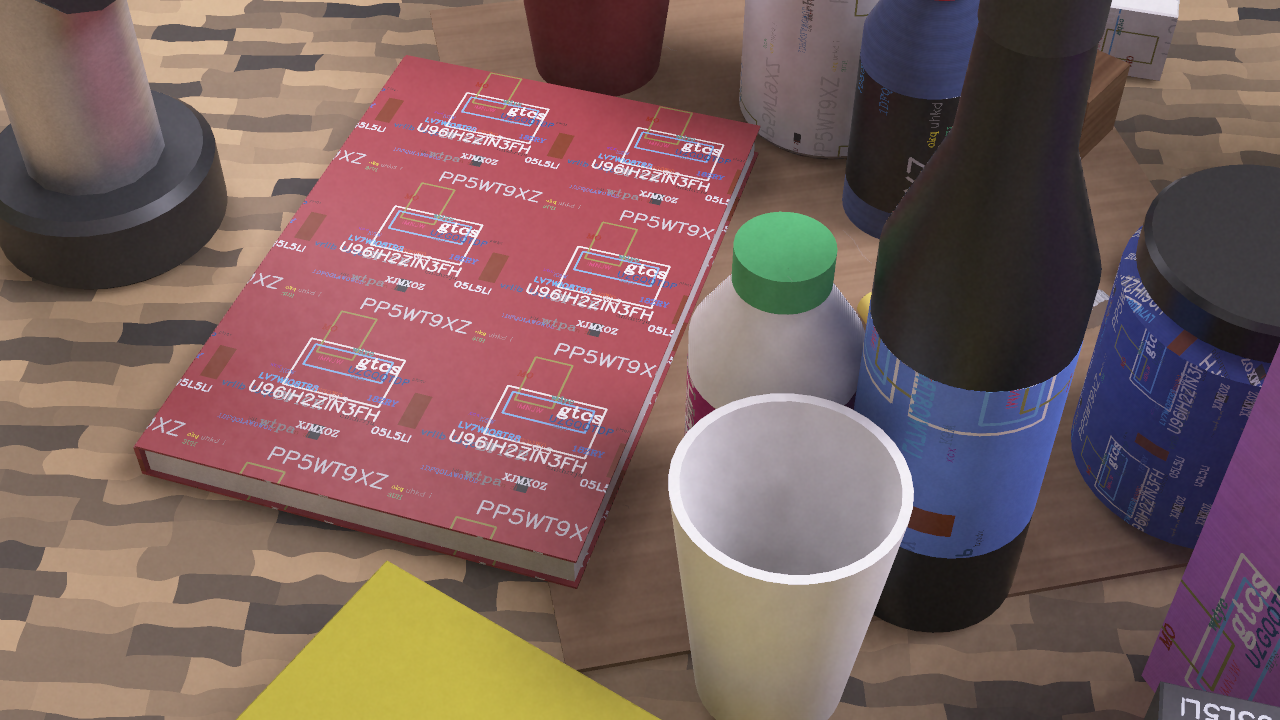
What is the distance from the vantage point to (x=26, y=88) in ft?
1.921

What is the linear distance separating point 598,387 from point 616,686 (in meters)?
0.113

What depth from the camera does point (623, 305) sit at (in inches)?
23.87

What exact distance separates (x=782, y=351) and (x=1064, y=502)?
0.144m

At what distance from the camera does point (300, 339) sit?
0.594m

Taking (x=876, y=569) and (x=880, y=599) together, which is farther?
(x=880, y=599)

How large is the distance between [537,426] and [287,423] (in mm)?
86

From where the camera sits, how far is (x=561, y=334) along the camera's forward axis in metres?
0.596

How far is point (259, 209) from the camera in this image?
2.192 ft

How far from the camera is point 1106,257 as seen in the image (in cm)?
64.8

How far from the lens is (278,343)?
59.2 cm

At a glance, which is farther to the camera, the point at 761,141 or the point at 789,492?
the point at 761,141

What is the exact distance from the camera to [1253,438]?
0.428 metres

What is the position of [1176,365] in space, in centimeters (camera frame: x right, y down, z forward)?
(16.2, 0.2, 49.6)

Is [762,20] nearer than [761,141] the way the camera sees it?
Yes

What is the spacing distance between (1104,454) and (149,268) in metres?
0.360

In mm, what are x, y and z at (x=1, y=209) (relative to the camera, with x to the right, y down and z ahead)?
(-241, -57, 618)
